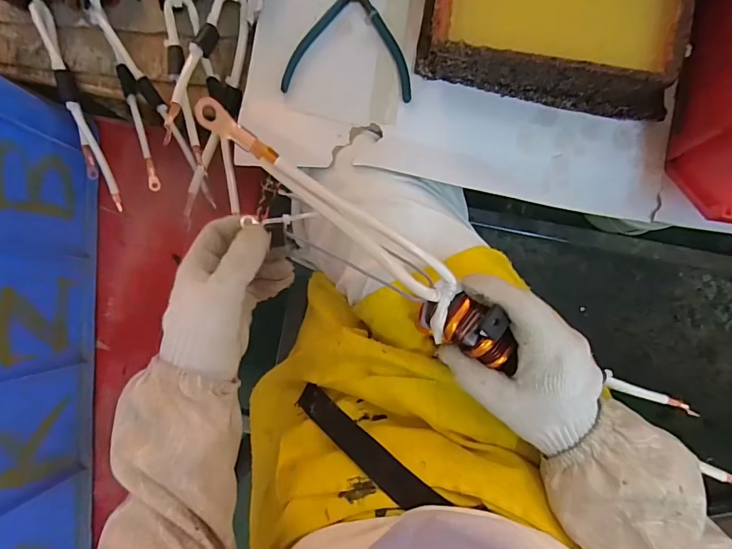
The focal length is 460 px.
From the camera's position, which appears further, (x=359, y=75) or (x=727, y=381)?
(x=727, y=381)

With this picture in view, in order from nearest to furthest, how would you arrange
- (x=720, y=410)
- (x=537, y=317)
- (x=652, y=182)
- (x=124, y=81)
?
(x=537, y=317)
(x=652, y=182)
(x=124, y=81)
(x=720, y=410)

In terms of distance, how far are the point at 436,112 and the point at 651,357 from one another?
1049 mm

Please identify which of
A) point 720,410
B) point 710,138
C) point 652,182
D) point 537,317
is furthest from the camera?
point 720,410

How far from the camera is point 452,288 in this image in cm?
33.4

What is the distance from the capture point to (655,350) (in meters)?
1.168

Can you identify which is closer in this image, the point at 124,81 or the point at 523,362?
the point at 523,362

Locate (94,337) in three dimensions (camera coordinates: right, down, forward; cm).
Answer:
(-31.8, 7.4, 54.0)

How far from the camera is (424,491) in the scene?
33.9 cm

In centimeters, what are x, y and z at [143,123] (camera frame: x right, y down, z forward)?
(-24.2, -16.4, 50.2)

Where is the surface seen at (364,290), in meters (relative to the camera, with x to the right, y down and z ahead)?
(-0.001, 0.015, 0.425)

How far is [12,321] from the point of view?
1.453 feet

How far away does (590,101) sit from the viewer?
428 millimetres

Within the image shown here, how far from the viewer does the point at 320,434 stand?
398 mm

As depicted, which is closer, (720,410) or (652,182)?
(652,182)

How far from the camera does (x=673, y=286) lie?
115.7 centimetres

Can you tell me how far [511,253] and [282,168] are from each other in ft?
3.319

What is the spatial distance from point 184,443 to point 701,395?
125.7 centimetres

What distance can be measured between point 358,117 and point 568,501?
367 mm

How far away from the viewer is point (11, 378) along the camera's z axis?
0.436m

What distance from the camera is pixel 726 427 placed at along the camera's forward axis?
1.137 m

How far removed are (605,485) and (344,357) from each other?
0.213 m

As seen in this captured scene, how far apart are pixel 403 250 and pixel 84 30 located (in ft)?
1.514
